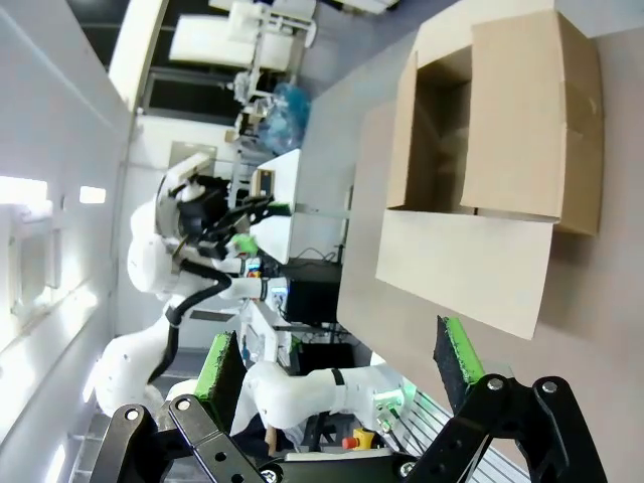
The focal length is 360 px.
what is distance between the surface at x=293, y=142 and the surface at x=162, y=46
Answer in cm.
~279 centimeters
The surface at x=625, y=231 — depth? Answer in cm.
~32 centimeters
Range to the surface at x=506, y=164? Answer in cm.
~36 centimeters
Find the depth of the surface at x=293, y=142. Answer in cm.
~306 centimeters
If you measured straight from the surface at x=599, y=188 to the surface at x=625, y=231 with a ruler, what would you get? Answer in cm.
~6 centimeters
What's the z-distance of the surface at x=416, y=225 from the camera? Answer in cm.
~54 centimeters
